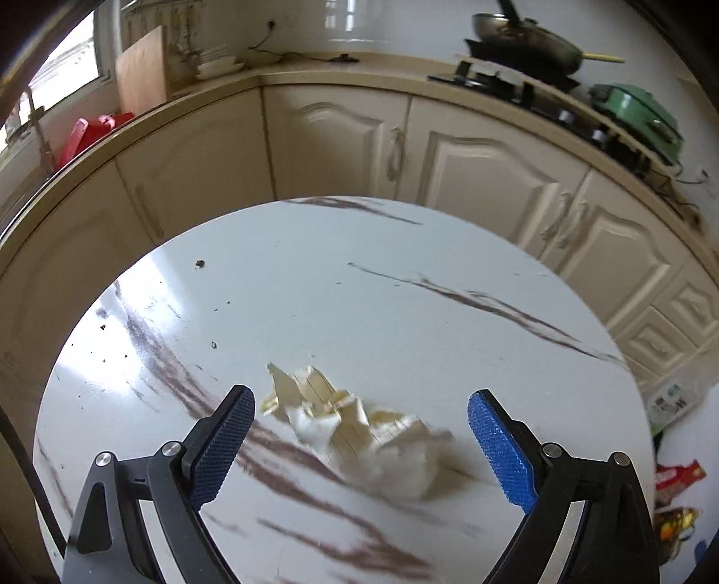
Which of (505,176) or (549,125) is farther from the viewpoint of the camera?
(505,176)

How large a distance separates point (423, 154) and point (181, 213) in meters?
0.603

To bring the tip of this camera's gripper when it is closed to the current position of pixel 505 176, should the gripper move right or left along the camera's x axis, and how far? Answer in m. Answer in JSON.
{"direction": "right", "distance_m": 0.339}

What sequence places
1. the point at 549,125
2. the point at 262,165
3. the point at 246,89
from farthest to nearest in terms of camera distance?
the point at 262,165 > the point at 246,89 > the point at 549,125

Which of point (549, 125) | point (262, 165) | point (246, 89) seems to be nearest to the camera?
point (549, 125)

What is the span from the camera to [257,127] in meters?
0.636

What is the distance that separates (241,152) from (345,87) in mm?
342

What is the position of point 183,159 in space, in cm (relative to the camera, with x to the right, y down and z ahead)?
(-40.7, -35.8, 47.1)

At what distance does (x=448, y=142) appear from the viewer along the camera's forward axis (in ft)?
1.722

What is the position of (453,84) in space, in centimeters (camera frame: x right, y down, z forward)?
(19.3, -48.1, 40.8)

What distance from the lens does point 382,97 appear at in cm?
48.9

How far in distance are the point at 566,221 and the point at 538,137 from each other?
229 millimetres

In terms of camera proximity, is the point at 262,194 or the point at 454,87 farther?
the point at 262,194

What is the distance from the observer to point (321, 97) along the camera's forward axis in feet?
1.746

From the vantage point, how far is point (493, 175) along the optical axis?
0.540 metres

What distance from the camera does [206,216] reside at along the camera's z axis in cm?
63.3

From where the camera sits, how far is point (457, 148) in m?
0.527

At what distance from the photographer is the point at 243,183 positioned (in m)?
0.708

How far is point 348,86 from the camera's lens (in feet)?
1.603

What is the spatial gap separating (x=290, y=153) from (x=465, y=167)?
0.493m

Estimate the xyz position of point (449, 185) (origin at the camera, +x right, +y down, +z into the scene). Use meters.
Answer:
(0.221, -0.323, 0.617)

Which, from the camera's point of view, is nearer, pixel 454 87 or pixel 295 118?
pixel 454 87

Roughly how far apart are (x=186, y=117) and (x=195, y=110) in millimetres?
30

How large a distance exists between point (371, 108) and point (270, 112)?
0.998 ft

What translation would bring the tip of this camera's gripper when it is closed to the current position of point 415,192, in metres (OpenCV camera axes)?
(0.146, -0.357, 0.542)

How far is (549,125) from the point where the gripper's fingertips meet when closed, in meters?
0.632
